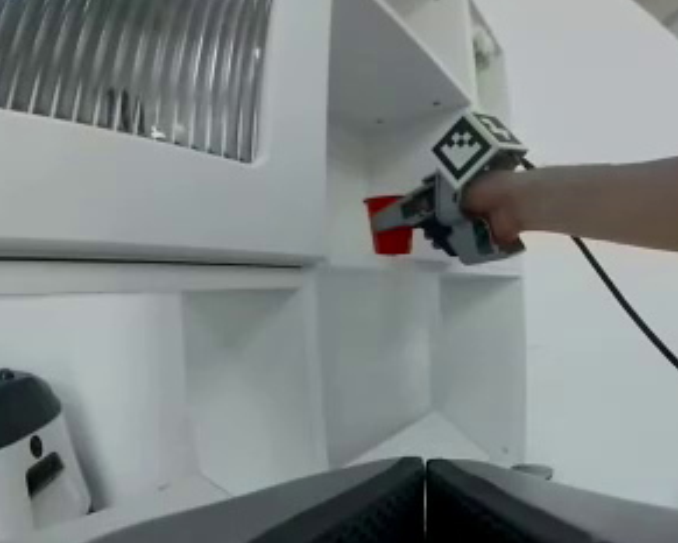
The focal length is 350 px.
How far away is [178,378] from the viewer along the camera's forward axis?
0.543 meters

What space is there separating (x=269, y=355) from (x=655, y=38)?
2077 millimetres

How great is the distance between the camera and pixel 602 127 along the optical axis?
0.958 m

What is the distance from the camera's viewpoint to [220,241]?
0.686ft

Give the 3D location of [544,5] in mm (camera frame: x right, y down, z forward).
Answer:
(709, -1022, 994)

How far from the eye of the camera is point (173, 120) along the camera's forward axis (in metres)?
0.203

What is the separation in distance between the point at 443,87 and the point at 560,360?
31.46 inches

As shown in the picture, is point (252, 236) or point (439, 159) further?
point (439, 159)

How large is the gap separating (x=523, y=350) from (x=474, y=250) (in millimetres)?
571

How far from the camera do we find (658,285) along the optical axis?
0.929 metres

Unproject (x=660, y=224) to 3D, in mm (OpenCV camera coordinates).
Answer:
(271, -44, 222)

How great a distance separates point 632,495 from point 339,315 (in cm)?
127.5

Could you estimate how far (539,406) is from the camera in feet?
2.750

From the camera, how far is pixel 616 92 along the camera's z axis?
0.987m

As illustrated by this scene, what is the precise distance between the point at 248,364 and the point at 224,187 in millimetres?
178

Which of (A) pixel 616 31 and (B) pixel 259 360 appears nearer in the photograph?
(B) pixel 259 360

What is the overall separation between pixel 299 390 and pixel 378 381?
2.049ft

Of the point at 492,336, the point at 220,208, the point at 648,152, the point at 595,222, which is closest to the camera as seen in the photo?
the point at 220,208

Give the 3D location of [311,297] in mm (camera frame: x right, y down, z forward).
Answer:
(-22, 20, 278)

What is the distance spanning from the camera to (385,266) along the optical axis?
363mm

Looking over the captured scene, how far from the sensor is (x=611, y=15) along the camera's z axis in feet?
3.423

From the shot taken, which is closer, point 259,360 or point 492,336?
point 259,360

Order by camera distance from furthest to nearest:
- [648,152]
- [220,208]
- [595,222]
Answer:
[648,152] > [595,222] > [220,208]
